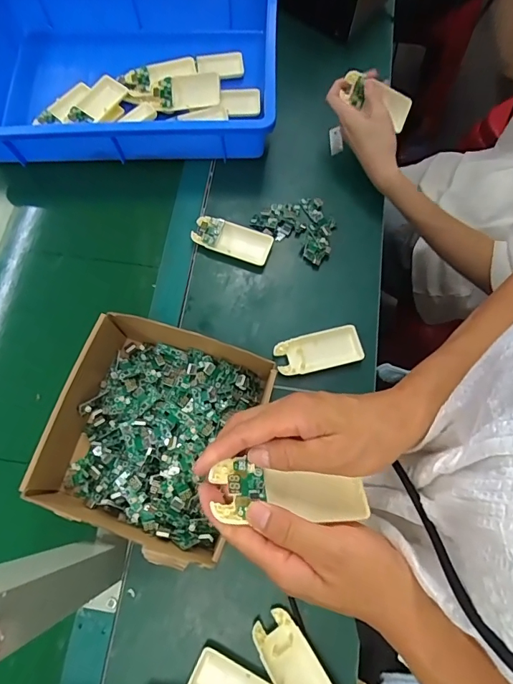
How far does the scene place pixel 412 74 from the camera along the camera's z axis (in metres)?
1.18

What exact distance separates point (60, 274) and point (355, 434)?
1.576 feet

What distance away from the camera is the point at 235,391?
500mm

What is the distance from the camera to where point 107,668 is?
443 millimetres

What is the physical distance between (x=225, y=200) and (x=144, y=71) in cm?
24.3

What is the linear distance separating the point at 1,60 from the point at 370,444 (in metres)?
0.81

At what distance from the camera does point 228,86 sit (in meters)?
0.67

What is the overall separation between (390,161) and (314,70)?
0.27 m

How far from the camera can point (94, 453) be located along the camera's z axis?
488 millimetres

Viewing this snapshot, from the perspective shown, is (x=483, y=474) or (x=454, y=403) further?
(x=454, y=403)

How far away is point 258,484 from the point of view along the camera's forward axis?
11.33 inches

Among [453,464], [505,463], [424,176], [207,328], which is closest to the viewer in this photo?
[505,463]

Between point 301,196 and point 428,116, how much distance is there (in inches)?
39.23

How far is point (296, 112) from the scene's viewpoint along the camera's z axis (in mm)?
684

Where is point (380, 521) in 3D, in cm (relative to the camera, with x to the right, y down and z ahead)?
(8.5, 12.3, 30.6)

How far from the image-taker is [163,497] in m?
0.46

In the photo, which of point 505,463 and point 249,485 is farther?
point 249,485

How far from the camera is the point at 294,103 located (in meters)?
0.69

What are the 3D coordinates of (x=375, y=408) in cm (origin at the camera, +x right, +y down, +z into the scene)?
(7.5, 4.2, 28.0)

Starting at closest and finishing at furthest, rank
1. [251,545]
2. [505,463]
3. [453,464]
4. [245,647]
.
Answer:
[505,463] < [453,464] < [251,545] < [245,647]

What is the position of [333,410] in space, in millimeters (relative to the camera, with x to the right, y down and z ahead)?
(48, 43, 279)

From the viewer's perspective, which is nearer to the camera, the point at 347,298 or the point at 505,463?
the point at 505,463

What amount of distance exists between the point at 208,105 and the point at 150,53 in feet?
0.80
